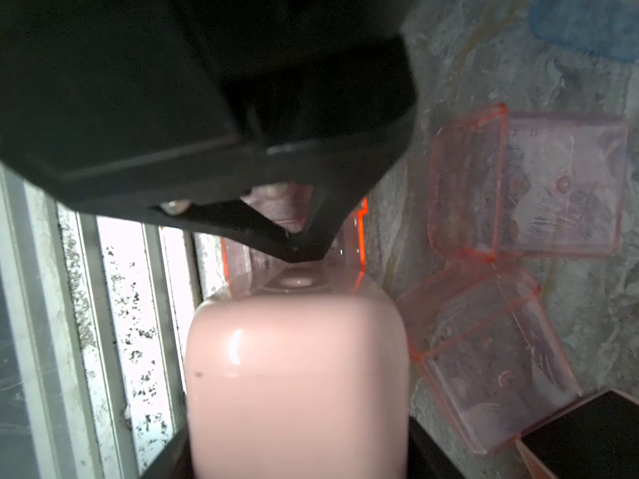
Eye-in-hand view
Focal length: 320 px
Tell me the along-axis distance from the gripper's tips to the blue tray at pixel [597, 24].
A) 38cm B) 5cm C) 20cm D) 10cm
D
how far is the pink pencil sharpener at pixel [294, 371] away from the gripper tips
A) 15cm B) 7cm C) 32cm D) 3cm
D
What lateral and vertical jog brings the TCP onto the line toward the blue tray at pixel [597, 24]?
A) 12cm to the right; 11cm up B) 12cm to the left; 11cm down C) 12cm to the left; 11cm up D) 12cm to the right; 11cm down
A
